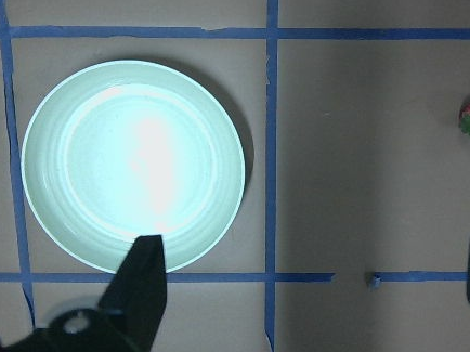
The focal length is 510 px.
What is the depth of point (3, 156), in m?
0.470
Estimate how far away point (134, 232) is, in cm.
47.8
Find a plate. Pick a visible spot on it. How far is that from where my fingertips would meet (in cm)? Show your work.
Where the fingertips would meet: pixel (315, 248), depth ~ 15.9 cm
Plate: pixel (132, 154), depth ~ 46.5 cm
Ahead = object depth - fingertip depth = 46.5 - 15.9 = 30.6 cm
Right of the fingertips ~ -14.6 cm
Down from the fingertips ~ -1.2 cm
Distance = sqrt(ahead**2 + right**2 + down**2) = sqrt(30.6**2 + (-14.6)**2 + (-1.2)**2) = 33.9 cm
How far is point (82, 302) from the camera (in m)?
0.499
